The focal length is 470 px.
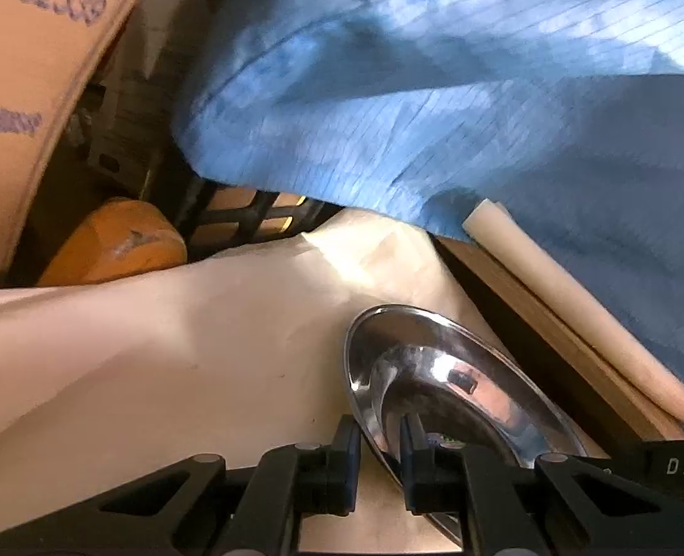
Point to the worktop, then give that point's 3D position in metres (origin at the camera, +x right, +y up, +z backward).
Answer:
(127, 353), at (-0.055, -0.018, -0.108)

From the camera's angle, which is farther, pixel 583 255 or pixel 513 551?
pixel 583 255

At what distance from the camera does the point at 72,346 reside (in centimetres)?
9.5

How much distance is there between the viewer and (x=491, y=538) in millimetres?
61

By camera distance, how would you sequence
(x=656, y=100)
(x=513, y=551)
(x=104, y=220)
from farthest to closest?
1. (x=656, y=100)
2. (x=104, y=220)
3. (x=513, y=551)

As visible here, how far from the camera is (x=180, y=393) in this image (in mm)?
121

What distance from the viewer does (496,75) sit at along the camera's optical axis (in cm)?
15.0

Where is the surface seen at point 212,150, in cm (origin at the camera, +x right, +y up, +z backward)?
(-4.2, 4.1, -14.4)

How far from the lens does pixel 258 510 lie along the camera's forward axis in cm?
7.2

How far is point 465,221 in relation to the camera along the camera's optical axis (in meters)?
0.247

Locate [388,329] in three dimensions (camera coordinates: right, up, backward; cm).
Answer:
(2.1, -2.3, -21.1)

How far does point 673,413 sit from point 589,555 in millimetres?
265

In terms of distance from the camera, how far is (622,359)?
0.233 metres

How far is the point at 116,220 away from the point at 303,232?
0.479 feet

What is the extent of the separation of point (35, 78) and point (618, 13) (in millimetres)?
171

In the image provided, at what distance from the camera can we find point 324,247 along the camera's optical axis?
0.841 feet

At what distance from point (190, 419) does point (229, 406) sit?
16mm

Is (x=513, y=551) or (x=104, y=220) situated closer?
(x=513, y=551)
